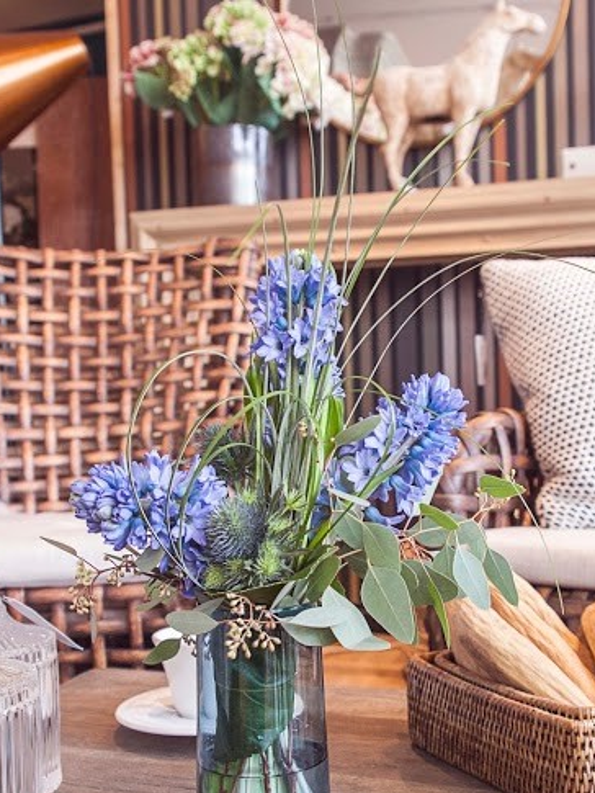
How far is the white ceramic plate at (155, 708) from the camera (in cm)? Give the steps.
Edges: (114, 715), (196, 719)
Real size ~ 7.0 cm
Apparent size = sqrt((196 - 114)**2 + (719 - 715)**2) = 82 px
Focal length ~ 1060 px
Distance from the camera = focal length * real size / apparent size = 1060 * 7.0 / 82 = 90.5 cm
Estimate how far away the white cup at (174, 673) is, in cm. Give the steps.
Edges: (167, 627), (196, 719)
Real size ~ 8.2 cm
Apparent size = sqrt((196 - 167)**2 + (719 - 627)**2) = 96 px
Distance from the camera = focal length * real size / apparent size = 1060 * 8.2 / 96 = 90.5 cm
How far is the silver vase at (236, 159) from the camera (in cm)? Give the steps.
Edges: (190, 162), (271, 162)
Real size ~ 20.2 cm
Apparent size = 271 - 190 = 81 px
Distance from the camera = focal length * real size / apparent size = 1060 * 20.2 / 81 = 264.3 cm
